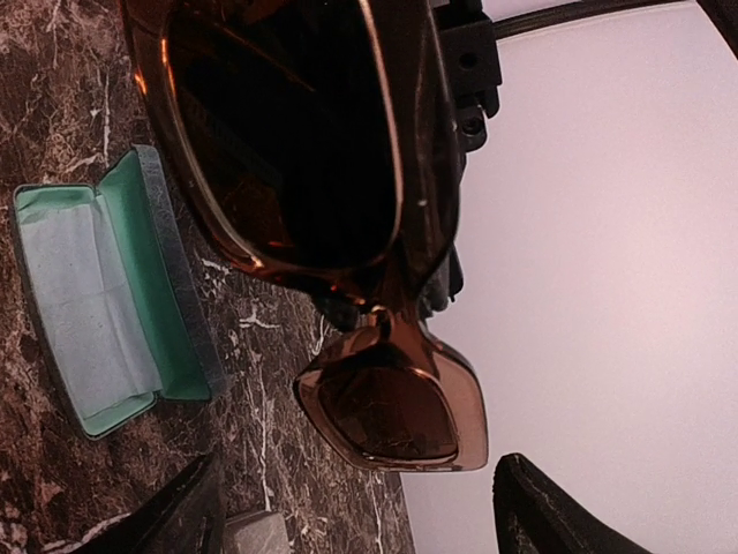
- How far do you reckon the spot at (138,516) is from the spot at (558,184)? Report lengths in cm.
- about 73.3 cm
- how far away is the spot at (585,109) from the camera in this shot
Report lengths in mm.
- about 622 mm
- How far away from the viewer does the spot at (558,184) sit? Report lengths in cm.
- about 63.4 cm
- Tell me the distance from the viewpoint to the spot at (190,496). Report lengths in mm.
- about 74 mm
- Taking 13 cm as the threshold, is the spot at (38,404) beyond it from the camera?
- yes
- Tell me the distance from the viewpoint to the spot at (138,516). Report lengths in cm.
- about 6.2 cm
